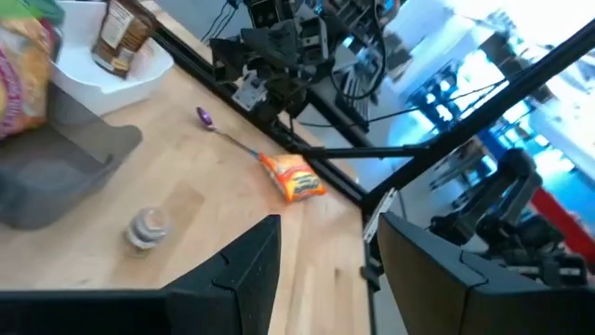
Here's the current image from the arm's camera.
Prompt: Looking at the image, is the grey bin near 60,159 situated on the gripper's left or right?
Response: left

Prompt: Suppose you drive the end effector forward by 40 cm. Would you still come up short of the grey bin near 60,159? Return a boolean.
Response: false

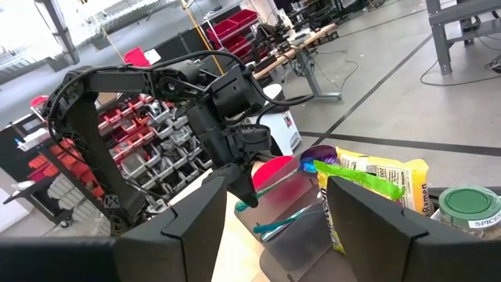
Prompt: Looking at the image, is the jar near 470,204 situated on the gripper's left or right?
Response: right

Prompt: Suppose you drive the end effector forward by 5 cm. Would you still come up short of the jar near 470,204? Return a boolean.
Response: true

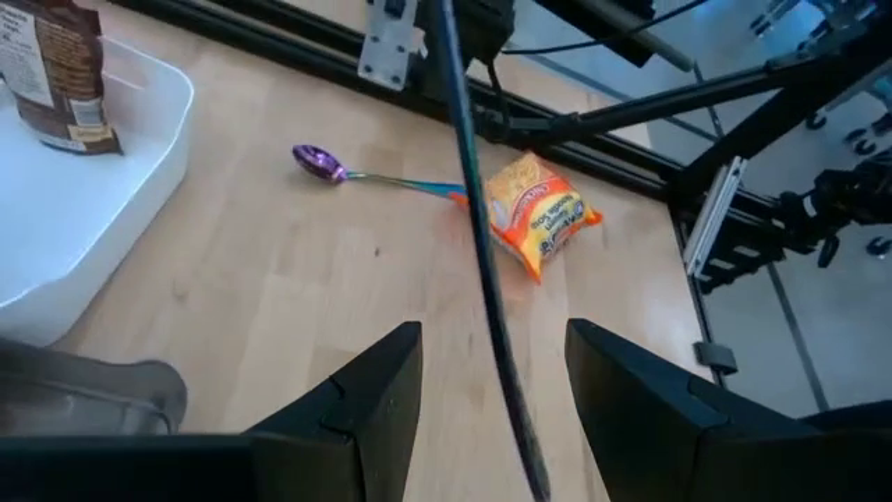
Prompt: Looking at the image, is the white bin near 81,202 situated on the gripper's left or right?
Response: left

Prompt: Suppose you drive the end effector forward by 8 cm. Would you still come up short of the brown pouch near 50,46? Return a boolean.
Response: true

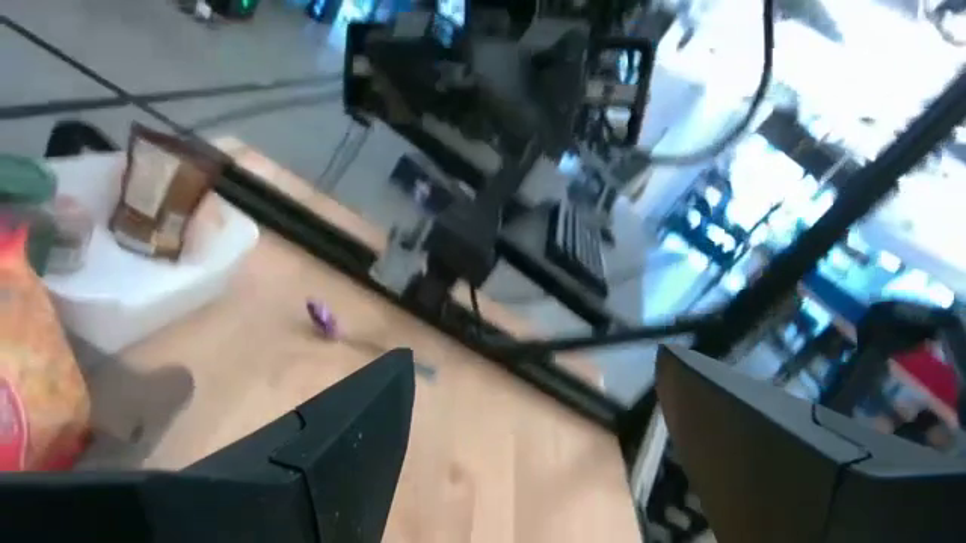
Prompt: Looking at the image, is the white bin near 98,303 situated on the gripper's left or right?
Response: left

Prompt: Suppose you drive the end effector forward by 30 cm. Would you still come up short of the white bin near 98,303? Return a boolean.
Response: false

